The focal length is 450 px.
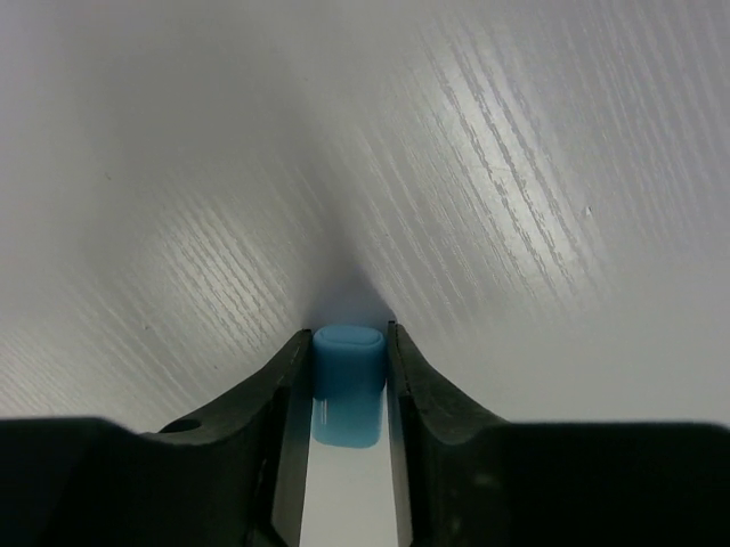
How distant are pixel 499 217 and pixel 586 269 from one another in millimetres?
34

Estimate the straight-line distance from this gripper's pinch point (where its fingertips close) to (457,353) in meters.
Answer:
0.036

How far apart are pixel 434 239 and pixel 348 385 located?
0.163ft

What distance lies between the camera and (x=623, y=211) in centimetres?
13.3

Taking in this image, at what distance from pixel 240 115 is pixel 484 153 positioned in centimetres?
6.7

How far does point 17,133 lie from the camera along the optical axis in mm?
119

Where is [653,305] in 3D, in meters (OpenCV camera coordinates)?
(0.093, 0.010, 0.146)

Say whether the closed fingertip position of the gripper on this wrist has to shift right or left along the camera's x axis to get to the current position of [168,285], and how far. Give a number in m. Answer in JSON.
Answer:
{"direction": "left", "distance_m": 0.056}

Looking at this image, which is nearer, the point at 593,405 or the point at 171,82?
the point at 171,82

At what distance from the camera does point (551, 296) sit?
14.3cm

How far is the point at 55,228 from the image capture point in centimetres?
12.9

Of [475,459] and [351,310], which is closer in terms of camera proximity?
[475,459]

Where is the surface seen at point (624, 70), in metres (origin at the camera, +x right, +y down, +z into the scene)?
(0.068, -0.054, 0.117)

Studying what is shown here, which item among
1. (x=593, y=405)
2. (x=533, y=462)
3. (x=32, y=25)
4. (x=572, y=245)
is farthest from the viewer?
(x=593, y=405)

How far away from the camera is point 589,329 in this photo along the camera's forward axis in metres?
0.149

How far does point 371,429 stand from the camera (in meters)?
0.137

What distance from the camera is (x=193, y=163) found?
0.405 feet

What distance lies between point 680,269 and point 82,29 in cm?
18.2

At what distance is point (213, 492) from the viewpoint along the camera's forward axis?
0.053m

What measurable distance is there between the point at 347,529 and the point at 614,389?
0.384ft

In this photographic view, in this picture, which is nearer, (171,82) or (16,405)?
(171,82)

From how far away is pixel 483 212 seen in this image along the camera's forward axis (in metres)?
0.131

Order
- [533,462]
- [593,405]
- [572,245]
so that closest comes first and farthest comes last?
[533,462]
[572,245]
[593,405]

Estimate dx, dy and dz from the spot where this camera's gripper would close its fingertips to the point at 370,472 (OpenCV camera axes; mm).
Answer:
(6, 55, 21)

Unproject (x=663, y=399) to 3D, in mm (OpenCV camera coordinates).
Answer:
(107, 44, 161)

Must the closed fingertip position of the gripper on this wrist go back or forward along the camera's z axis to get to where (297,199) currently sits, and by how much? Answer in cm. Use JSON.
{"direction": "back", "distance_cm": 2.1}
